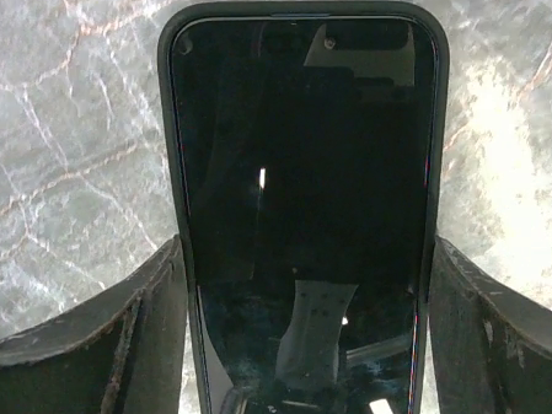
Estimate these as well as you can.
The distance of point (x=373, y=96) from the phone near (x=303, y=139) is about 2 centimeters.
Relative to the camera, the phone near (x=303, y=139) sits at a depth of 13 centimeters.
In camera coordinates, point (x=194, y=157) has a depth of 14 centimeters.
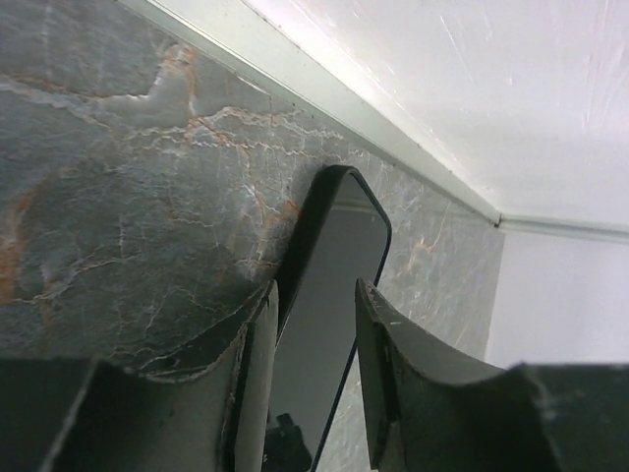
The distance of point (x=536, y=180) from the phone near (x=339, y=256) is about 32 centimeters.
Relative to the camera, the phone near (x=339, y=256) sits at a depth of 18 centimeters.
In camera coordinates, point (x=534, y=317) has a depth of 72 centimeters.
